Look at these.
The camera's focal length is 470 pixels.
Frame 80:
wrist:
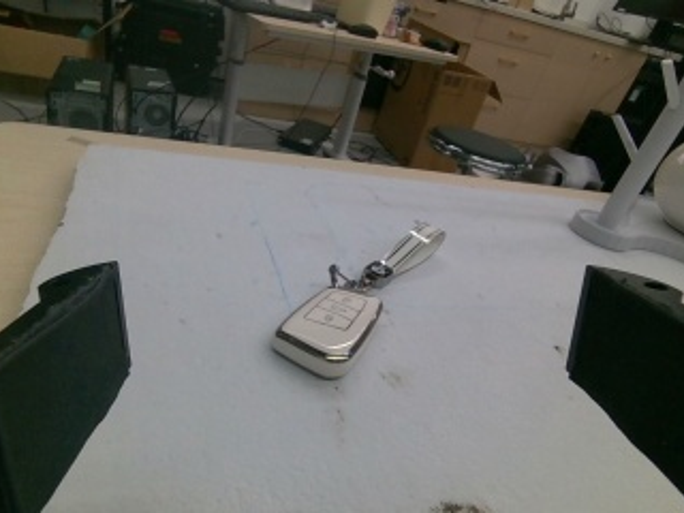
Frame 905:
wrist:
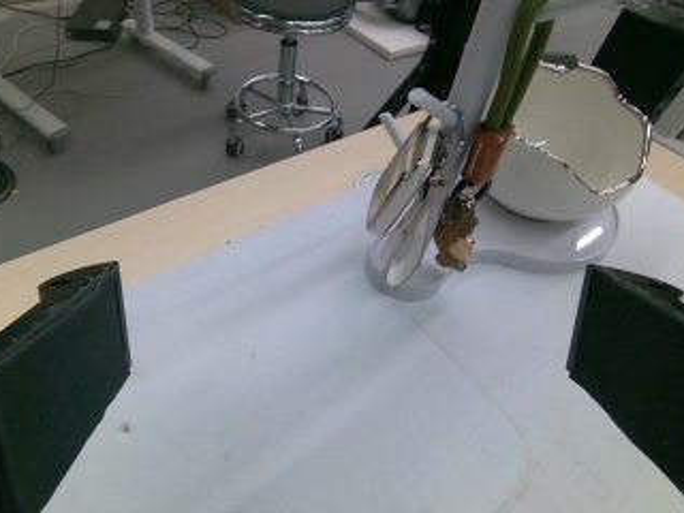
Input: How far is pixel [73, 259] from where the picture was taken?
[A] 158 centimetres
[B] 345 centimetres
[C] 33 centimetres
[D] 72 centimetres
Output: C
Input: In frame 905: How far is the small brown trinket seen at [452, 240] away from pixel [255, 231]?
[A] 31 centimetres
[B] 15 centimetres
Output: B
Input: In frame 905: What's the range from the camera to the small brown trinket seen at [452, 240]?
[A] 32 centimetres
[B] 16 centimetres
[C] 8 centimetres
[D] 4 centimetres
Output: A
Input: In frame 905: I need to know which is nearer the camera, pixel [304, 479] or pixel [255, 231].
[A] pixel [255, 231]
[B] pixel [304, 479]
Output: B
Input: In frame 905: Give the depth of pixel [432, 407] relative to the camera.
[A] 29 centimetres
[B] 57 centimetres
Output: A
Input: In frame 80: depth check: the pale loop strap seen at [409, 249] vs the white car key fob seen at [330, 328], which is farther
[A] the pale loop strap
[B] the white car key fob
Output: A
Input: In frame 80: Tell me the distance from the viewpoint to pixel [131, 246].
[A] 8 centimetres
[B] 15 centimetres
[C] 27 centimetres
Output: C
